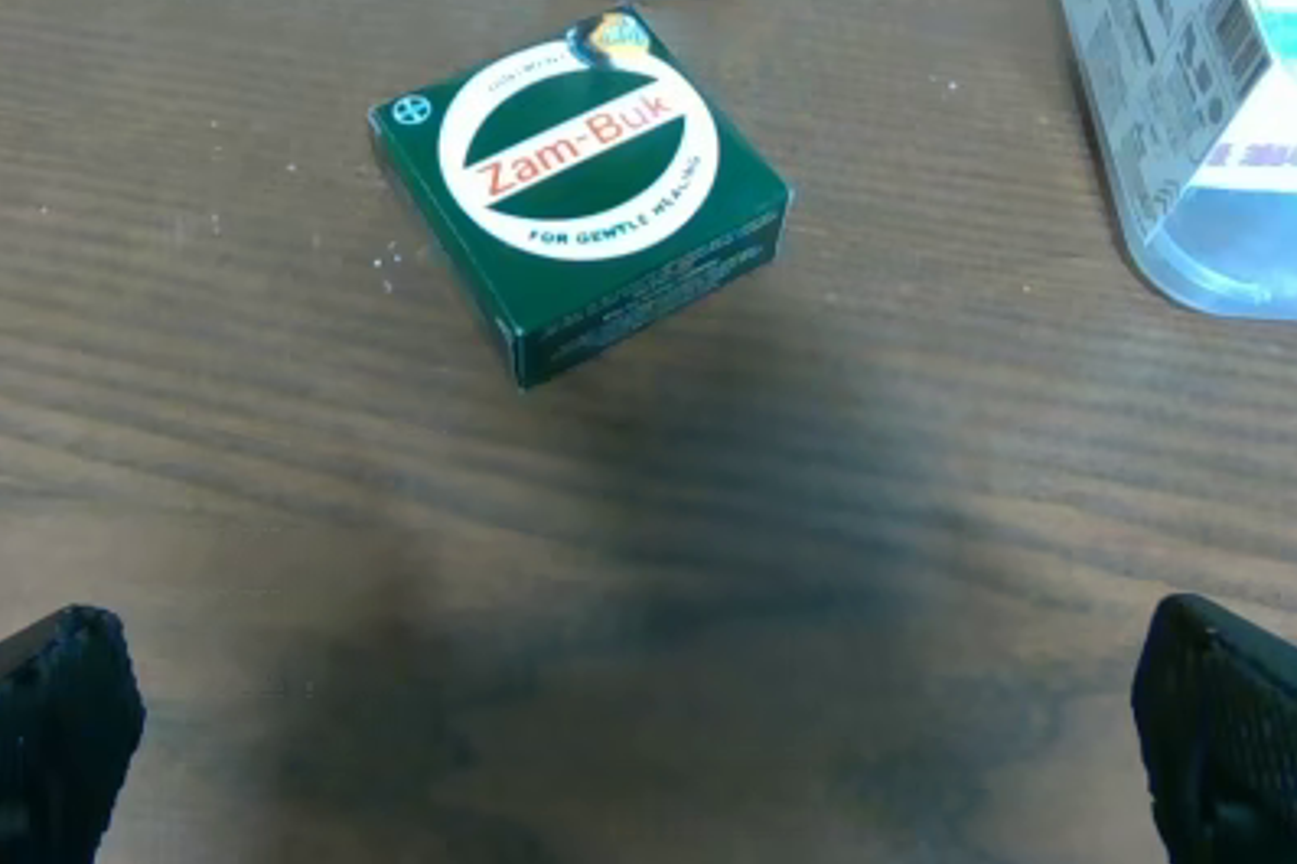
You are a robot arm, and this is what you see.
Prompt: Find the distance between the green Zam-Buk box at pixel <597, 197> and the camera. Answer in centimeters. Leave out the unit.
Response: 21

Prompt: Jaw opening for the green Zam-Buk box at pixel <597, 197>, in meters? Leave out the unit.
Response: 0.06

